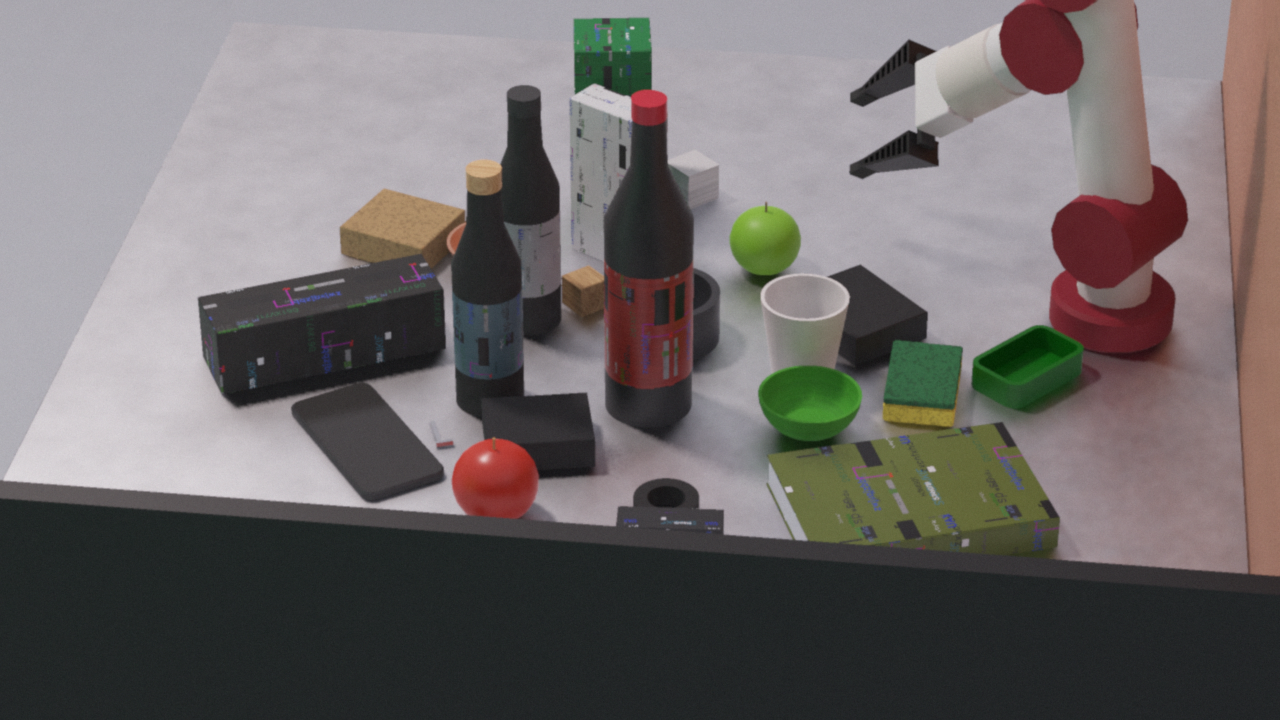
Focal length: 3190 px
Taking depth into account, the bowl @ [809, 401] and the cube @ [583, 291] are 0.25 m apart.
The camera sees the book @ [917, 493] at a depth of 2.61 m.
Looking through the camera, the cube @ [583, 291] is about 2.88 m away.
The phone @ [367, 441] appears at a camera distance of 2.71 m.
The depth of the bowl @ [809, 401] is 2.76 m.
Point [1106, 276] has a depth from the camera of 2.80 m.
